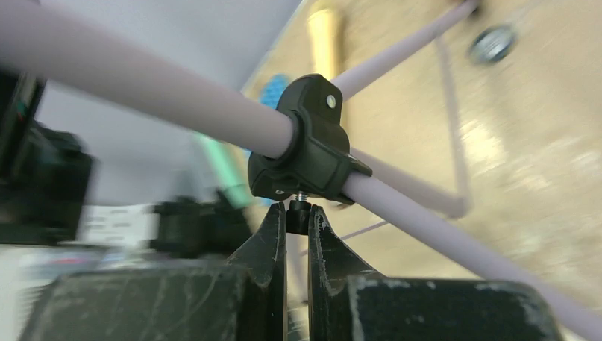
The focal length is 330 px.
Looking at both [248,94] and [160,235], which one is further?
[248,94]

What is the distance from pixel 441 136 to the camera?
1.140 feet

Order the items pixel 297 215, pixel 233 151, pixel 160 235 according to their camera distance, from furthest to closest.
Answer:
pixel 233 151
pixel 160 235
pixel 297 215

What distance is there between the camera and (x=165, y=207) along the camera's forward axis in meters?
0.45

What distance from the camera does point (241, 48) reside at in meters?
0.64

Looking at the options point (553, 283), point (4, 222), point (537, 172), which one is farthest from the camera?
point (537, 172)

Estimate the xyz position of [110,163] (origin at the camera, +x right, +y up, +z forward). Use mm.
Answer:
(-401, 16, 676)

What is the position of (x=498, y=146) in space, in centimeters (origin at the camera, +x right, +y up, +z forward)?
(18.8, 2.3, 30.5)

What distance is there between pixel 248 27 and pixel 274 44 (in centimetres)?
6.0

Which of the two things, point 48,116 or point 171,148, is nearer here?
point 48,116

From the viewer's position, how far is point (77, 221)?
235 millimetres

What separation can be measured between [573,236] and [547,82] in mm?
136

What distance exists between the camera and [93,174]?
25.6cm

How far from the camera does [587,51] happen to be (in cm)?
27.2

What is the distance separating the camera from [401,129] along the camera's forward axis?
1.257ft

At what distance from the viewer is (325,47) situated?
0.47m

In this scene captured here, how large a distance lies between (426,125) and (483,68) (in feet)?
0.26

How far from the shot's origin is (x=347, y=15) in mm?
491

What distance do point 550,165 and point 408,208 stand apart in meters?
0.22

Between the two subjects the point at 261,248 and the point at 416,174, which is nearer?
the point at 261,248

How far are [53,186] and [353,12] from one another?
0.44m

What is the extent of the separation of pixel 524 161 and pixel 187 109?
0.980 feet

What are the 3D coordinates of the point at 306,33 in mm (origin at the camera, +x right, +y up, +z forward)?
(10, 232, 552)
